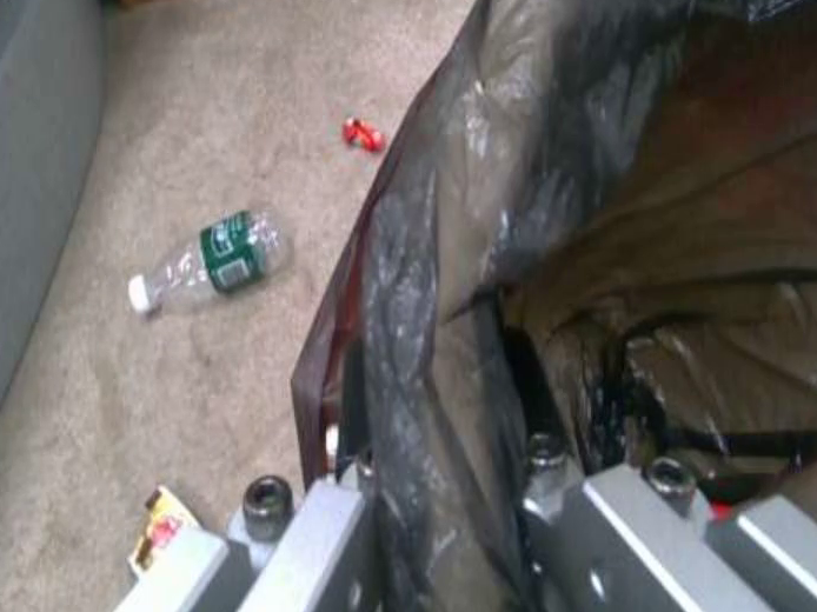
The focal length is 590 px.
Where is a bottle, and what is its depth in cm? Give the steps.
Pixel: (244, 248)
Edges: (131, 304), (279, 230)
Size in the image = √((279 - 131)² + (304 - 230)²) = 165 px
True size ≈ 18.9 cm
Depth = focal length × true size / size in the image = 590 × 18.9 / 165 = 67.6 cm
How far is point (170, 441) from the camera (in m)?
0.635
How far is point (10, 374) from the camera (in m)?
0.687
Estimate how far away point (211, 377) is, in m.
0.668
